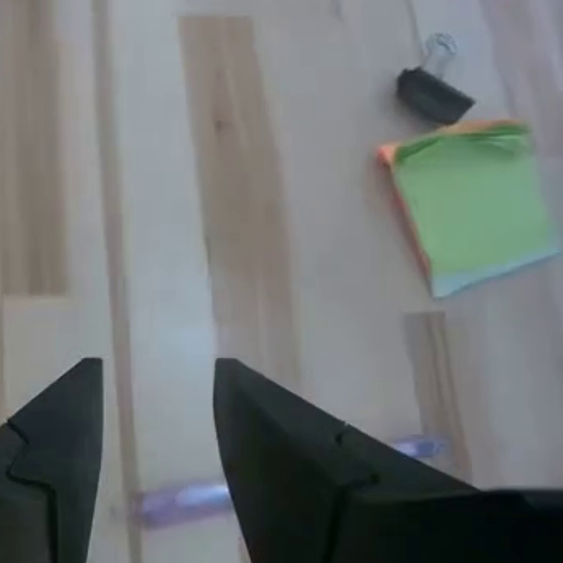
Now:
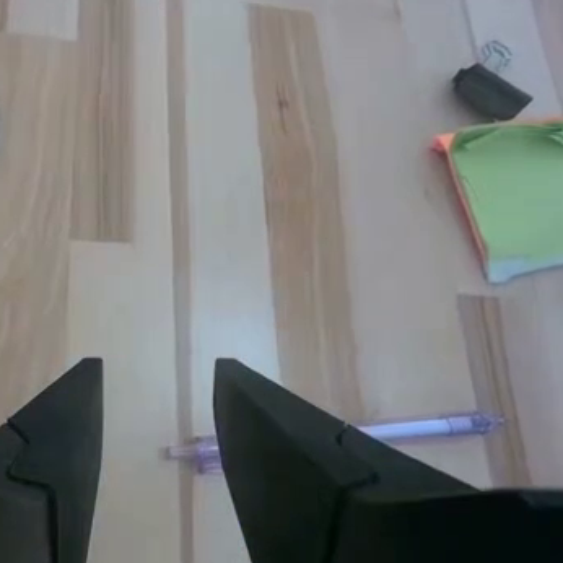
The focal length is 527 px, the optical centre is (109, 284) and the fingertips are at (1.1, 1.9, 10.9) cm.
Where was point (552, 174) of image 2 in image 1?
[496, 181]
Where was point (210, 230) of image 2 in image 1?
[148, 272]
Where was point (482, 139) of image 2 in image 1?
[423, 151]
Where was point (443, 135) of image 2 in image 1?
[386, 146]
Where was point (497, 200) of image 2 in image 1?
[441, 213]
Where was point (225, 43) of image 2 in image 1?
[156, 63]
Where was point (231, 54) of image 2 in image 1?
[163, 75]
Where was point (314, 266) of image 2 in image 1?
[258, 298]
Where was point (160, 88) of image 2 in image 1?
[88, 121]
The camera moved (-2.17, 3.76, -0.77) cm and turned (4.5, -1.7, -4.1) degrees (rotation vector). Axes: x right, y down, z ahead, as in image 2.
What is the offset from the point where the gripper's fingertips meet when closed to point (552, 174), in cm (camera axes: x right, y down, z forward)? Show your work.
Match in image 1: (496, 181)
Lens distortion: small
Corrected for the turn = (496, 181) rotated by (-4.5, 1.7, 4.1) degrees = (521, 250)
Shift in y = 250 - 174 = 76 px
Pixels from centre = 250 - 284 = -34 px
Depth = (focal length · move down - pixels from centre · move ahead) / shift = (527 · 3.76 - (-34) · (-0.77)) / 76 = (1981.52 - 26.18) / 76 = 1955.34 / 76 = 25.7 cm
Right of the camera ≈ 21.9 cm
Down from the camera ≈ -5.4 cm
From the fingertips = (right, down, depth) - fingertips = (21.9, -5.4, 25.7) - (1.1, 1.9, 10.9) = (20.8, -7.3, 14.8) cm
Would closing now pinch that exact spot? no
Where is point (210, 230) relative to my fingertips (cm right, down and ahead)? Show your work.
Match in image 1: (148, 272)
Lens distortion: small
Corrected for the turn = (148, 272) rotated by (-4.5, 1.7, 4.1) degrees = (163, 317)
Shift in y = 317 - 230 = 87 px
Pixels from centre = 317 - 284 = 33 px
Depth = (focal length · move down - pixels from centre · move ahead) / shift = (527 · 3.76 - 33 · (-0.77)) / 87 = (1981.52 - (-25.41)) / 87 = 2006.93 / 87 = 23.1 cm
Right of the camera = (x - centre x) · depth / focal length = (210 - 109) · 23.1 / 527 = 4.4 cm
Down from the camera = (y - centre y) · depth / focal length = (230 - 284) · 23.1 / 527 = -2.4 cm
From the fingertips = (right, down, depth) - fingertips = (4.4, -2.4, 23.1) - (1.1, 1.9, 10.9) = (3.3, -4.3, 12.2) cm
Would closing now pinch that exact spot? no
